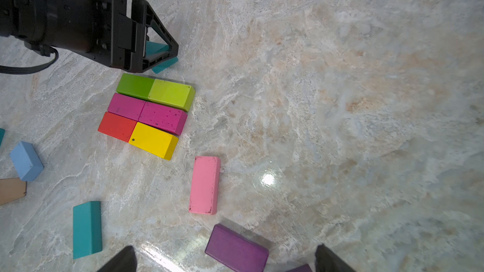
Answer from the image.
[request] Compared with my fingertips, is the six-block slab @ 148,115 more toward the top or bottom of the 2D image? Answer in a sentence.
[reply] The six-block slab @ 148,115 is nearer the top of the 2D image than the fingertips.
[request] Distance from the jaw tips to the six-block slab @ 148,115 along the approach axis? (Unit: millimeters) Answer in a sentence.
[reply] The forward distance from the fingertips along the tool axis to the six-block slab @ 148,115 is 177 mm.
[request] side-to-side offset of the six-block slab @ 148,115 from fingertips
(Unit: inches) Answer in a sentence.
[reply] The side-to-side move that centers the gripper on the six-block slab @ 148,115 is 4.3 in left.
